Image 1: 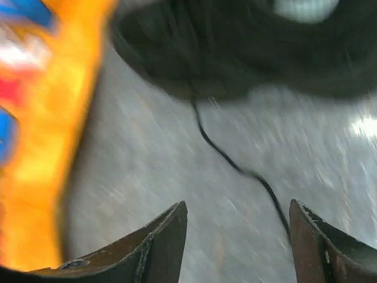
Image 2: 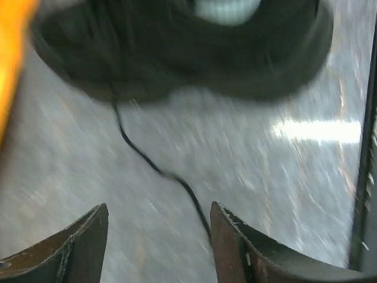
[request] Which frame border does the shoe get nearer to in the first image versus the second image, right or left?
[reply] Right.
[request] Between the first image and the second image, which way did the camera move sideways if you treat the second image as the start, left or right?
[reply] Left.
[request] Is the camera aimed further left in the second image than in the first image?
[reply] No.
